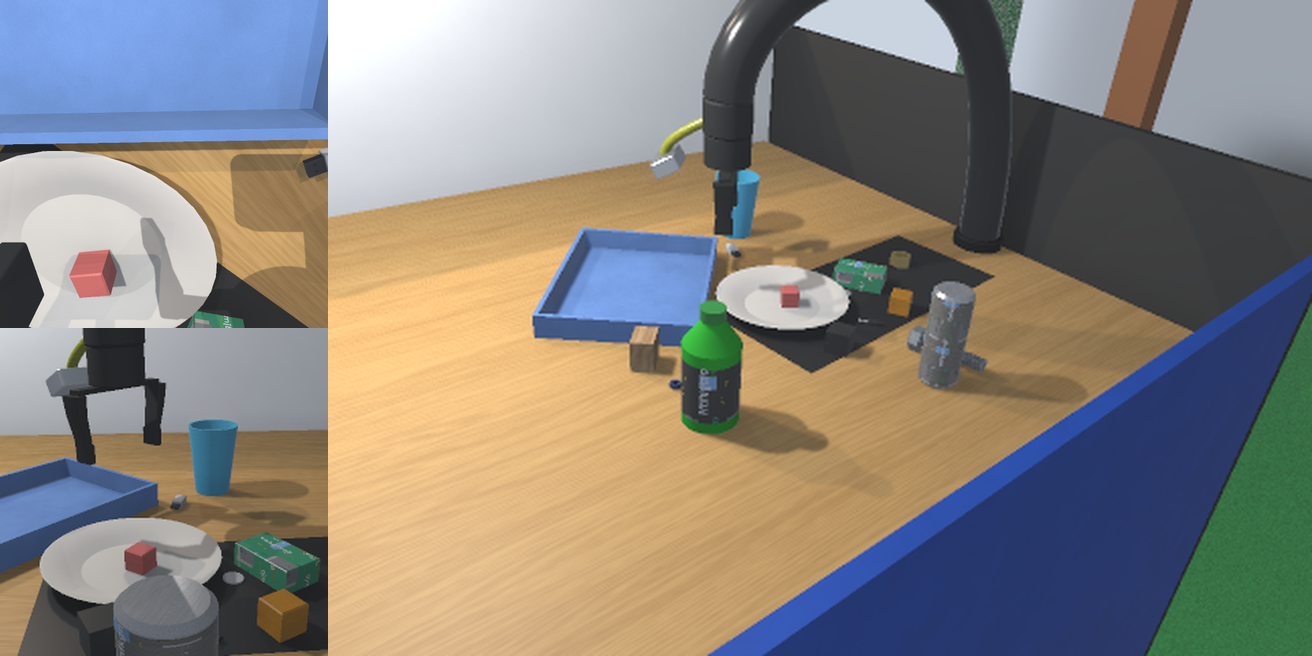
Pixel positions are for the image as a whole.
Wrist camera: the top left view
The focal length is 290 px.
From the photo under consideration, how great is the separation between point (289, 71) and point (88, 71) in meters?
0.114

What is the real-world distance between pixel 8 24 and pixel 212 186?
0.507ft

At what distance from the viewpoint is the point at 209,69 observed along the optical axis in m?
0.161

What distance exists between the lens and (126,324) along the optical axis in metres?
0.260

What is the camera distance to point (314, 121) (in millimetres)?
148

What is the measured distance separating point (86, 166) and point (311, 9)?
0.497 ft

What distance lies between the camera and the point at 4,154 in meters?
0.200

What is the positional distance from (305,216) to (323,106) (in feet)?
0.302

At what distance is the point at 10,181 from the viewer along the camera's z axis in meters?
0.192

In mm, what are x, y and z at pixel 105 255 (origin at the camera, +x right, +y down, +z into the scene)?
(-45, 71, 225)

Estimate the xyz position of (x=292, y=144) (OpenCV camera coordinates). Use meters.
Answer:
(0.084, -0.013, 0.183)

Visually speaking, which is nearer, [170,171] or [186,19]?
[186,19]

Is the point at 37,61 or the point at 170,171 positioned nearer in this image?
the point at 37,61

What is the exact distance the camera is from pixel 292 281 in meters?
0.243

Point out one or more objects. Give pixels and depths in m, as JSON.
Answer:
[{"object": "plate", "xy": [86, 219], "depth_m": 0.218}, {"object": "block", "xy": [94, 274], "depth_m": 0.211}]

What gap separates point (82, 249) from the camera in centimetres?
23.3

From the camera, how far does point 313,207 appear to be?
20.5 cm
